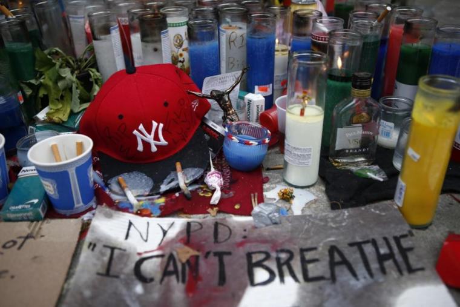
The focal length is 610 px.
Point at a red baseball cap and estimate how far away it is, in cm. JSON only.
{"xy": [147, 123], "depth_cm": 90.9}
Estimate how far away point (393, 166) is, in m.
0.94
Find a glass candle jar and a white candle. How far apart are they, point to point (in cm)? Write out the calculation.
Glass candle jar: pixel (304, 117), depth ~ 86.5 cm
White candle: pixel (302, 145), depth ~ 87.7 cm
Difference in the image plane ~ 4.0 cm
Depth difference = 87.7 - 86.5 = 1.2 cm
Straight-line distance = sqrt(difference in the image plane**2 + depth difference**2) = sqrt(4.0**2 + 1.2**2) = 4.2 cm
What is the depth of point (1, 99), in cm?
97.3
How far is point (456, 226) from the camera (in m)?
0.83
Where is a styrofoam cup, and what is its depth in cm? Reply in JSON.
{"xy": [65, 172], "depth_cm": 81.9}
